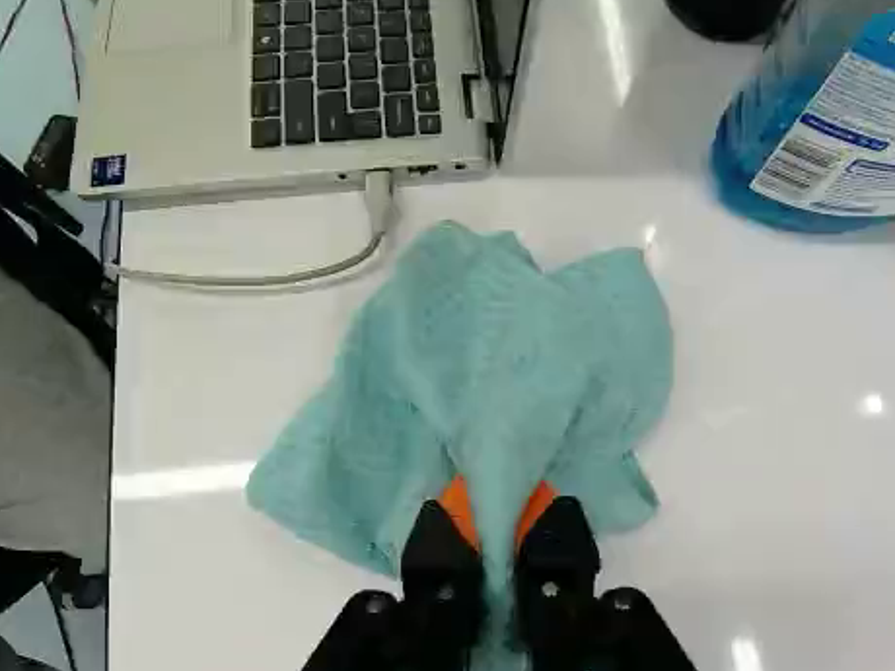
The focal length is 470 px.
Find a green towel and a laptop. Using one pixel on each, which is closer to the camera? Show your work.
Green towel: pixel (502, 347), depth ≈ 15.8 cm
Laptop: pixel (193, 96), depth ≈ 24.9 cm
Compare the depths: 15.8 < 24.9
Closer to the camera: green towel
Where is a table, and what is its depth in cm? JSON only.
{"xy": [870, 582], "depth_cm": 21.3}
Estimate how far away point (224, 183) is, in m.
0.242
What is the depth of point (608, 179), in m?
0.258
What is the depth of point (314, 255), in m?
0.244
